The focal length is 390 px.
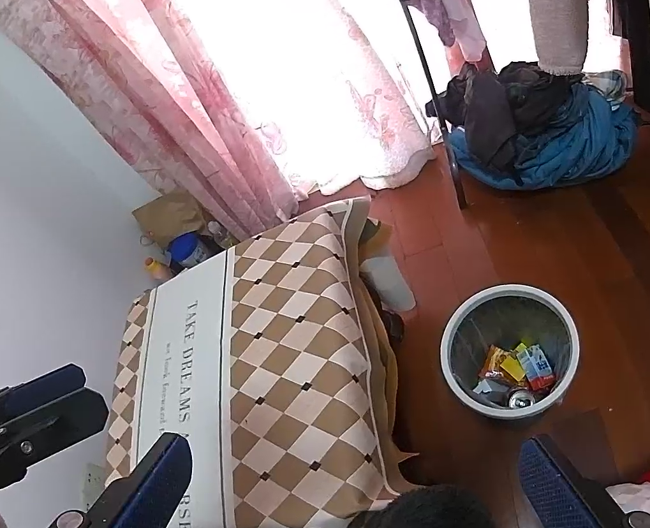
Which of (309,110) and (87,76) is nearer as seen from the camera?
(87,76)

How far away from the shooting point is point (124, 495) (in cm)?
7.4

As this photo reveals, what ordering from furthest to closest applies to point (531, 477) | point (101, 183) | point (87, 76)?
point (101, 183) > point (87, 76) > point (531, 477)

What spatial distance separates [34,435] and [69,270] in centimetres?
116.2

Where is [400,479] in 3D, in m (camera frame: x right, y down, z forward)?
(0.103, 0.297, 0.480)

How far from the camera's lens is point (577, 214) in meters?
0.948

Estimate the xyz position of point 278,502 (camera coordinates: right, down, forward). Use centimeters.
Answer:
(-6.6, 30.7, 44.3)

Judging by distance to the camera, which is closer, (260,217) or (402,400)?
(402,400)

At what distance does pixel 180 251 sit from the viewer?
1.415 meters

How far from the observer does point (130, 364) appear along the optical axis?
0.763 metres

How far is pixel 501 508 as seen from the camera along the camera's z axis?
0.631 m

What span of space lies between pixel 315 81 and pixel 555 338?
95.9 cm

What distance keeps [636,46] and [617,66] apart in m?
0.520

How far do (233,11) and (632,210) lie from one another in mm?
1262

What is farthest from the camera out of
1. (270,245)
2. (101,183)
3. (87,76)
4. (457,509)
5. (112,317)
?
(101,183)

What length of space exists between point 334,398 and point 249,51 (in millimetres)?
1025

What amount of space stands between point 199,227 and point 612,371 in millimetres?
1384

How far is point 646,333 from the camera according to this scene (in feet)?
2.234

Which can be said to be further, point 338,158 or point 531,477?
point 338,158

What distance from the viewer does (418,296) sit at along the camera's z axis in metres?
1.038

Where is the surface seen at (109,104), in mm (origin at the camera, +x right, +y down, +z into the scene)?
(-602, -468, 923)

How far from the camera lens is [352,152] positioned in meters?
1.324

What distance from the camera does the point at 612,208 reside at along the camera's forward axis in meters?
0.902
